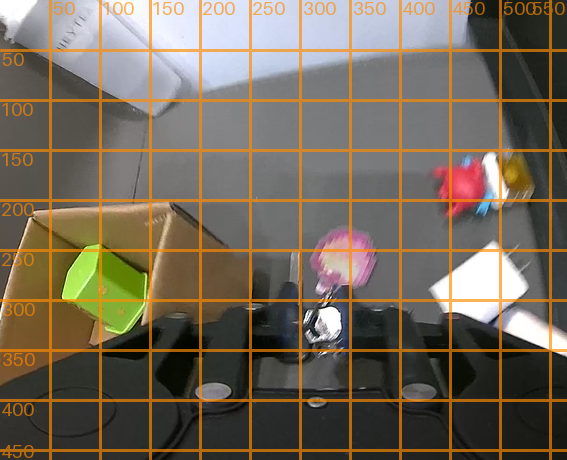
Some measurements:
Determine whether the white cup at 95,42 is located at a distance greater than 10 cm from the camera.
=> Yes.
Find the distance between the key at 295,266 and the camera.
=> 22.1 cm.
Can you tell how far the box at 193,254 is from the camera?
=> 16.5 cm.
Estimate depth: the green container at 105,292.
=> 21.3 cm.
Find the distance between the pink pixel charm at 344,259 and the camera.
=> 21.1 cm.
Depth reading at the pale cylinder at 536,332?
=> 12.0 cm.
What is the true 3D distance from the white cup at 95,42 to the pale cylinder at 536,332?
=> 37.5 cm.
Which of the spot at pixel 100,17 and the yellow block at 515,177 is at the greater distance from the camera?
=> The spot at pixel 100,17.
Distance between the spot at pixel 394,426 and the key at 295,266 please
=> 17.3 cm.
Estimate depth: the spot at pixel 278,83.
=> 29.0 cm.
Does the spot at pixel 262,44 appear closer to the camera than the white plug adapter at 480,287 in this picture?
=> No.
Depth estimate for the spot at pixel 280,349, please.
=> 9.2 cm.
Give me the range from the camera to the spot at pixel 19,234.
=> 24.5 cm.
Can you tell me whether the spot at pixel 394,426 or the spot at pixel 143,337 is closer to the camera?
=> The spot at pixel 394,426.
